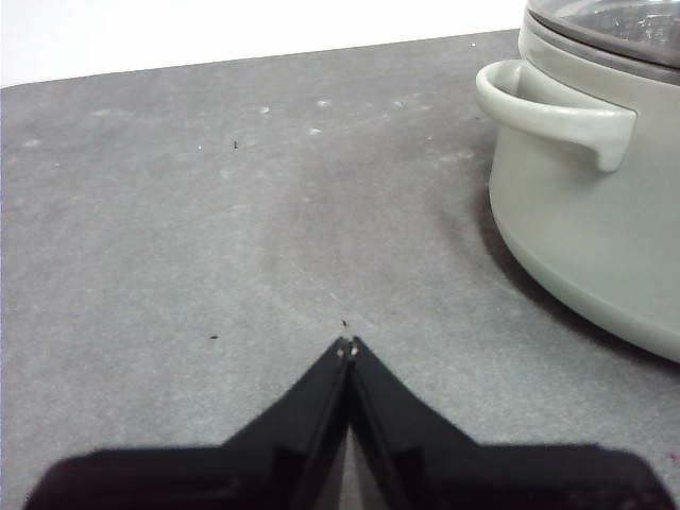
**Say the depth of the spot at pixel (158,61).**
68.6 centimetres

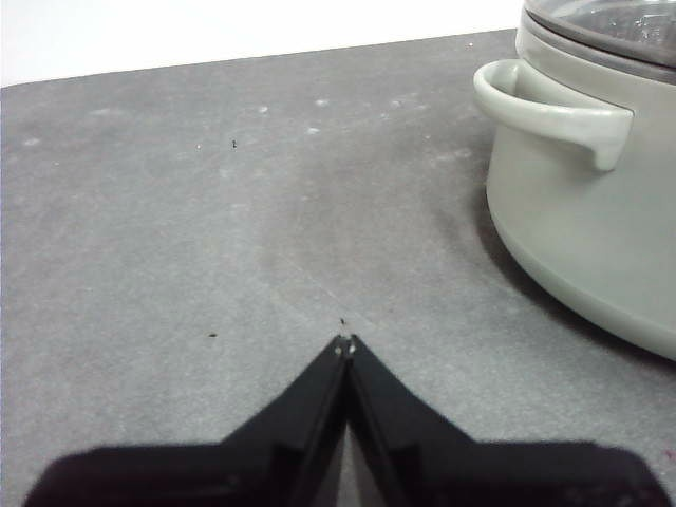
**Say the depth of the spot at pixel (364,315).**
27.1 centimetres

